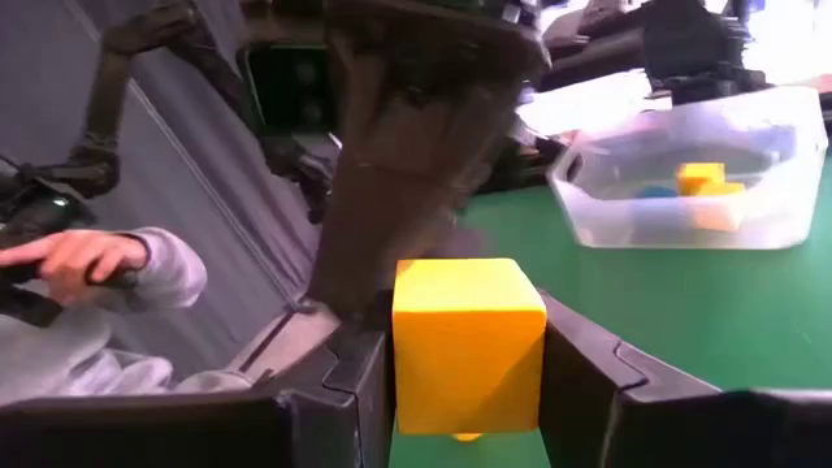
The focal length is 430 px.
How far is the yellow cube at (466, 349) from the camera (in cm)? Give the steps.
Physical span ≈ 3.0 cm
Endpoints: (394, 349), (542, 349)
Apparent span = 542 - 394 = 148 px
Depth = focal length * physical span / apparent span = 430 * 3.0 / 148 = 8.7 cm
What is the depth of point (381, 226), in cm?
9.9
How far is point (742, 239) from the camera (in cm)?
33.8
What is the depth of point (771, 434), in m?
0.04
